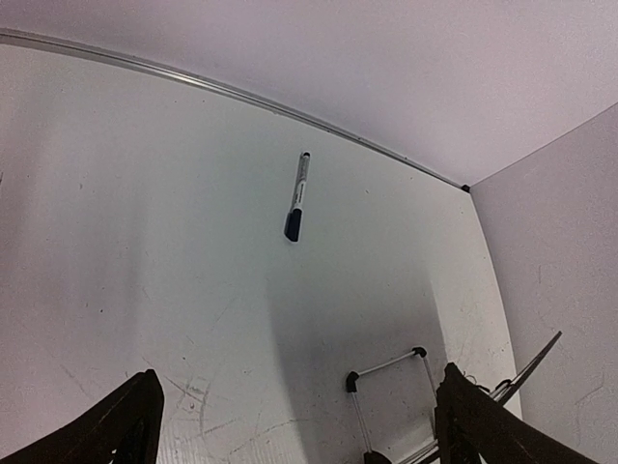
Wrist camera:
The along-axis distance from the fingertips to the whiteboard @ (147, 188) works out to 0.23 metres.
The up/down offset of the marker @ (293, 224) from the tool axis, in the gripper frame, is 0.08 metres down.
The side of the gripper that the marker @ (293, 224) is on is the left.
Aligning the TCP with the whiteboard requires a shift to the left.
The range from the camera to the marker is 0.39 metres.
